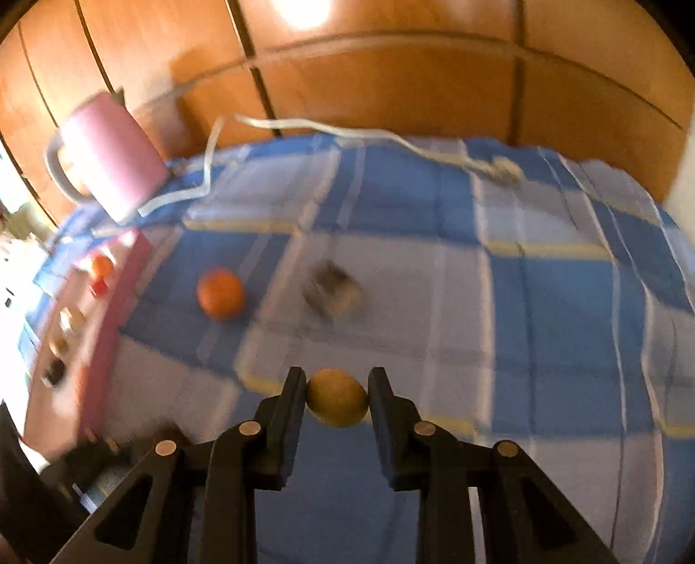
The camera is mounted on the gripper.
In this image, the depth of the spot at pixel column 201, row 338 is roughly 206 mm.
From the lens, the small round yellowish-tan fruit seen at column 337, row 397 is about 108 mm away.
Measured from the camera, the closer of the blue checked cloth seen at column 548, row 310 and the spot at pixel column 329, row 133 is the blue checked cloth seen at column 548, row 310.
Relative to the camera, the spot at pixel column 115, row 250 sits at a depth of 288 mm.
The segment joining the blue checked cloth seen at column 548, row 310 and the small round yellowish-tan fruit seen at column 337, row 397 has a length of 177 mm.
